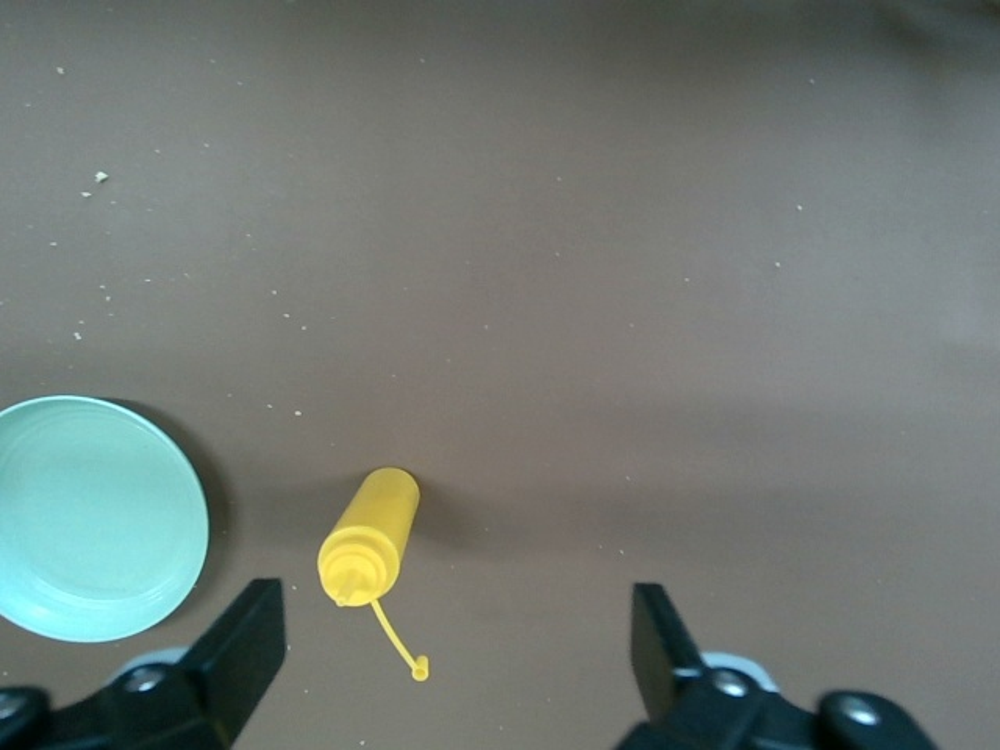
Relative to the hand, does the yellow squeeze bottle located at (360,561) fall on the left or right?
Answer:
left
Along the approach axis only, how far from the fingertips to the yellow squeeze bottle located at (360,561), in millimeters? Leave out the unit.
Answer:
173
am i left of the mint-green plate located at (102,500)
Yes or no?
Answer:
No
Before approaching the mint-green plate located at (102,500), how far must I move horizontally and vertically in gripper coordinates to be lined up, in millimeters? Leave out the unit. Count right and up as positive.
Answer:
[-308, -75]
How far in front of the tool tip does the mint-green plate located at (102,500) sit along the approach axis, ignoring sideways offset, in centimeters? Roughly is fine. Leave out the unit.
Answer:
31
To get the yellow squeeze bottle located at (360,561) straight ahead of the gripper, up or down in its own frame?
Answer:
down
